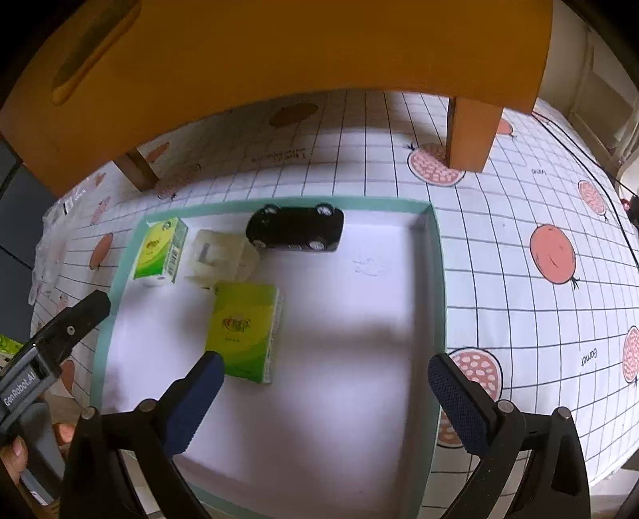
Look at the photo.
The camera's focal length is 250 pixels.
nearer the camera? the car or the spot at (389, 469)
The spot at (389, 469)
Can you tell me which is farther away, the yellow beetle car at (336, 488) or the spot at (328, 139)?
Not in view
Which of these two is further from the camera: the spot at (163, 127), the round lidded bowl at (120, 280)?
Not visible
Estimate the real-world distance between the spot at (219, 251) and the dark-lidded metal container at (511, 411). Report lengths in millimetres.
No dark-lidded metal container in view
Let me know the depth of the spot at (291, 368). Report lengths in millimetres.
~157 mm
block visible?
Yes
